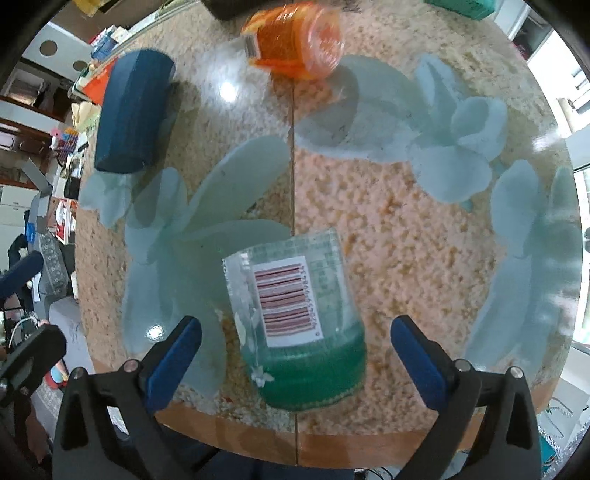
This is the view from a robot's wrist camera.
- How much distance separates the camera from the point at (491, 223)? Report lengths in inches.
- ~4.7 in
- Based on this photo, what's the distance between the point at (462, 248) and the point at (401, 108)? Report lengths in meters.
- ~0.110 m
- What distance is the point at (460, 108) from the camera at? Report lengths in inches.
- ~4.7 in
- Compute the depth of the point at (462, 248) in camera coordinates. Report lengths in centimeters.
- ~12.5 cm
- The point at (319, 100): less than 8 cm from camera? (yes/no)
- No
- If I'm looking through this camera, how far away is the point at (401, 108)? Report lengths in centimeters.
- ~13.1 cm
